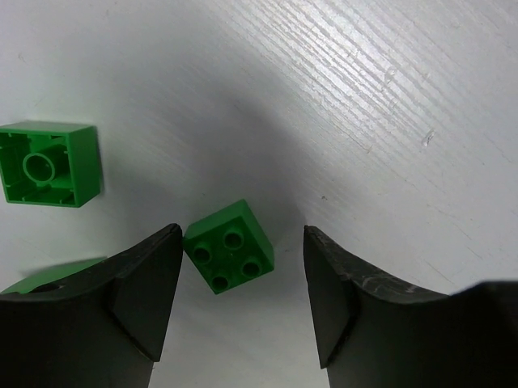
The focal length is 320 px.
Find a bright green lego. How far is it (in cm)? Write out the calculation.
Location: (227, 246)
Opposite edges: (212, 215), (245, 282)
Span in the image = sqrt((245 - 212)^2 + (282 - 215)^2) = 75 px
True span: about 3.3 cm
Depth = focal length * true span / span in the image = 320 * 3.3 / 75 = 14.1 cm
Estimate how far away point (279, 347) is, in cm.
18.4
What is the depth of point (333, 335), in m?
0.092
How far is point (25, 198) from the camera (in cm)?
13.2
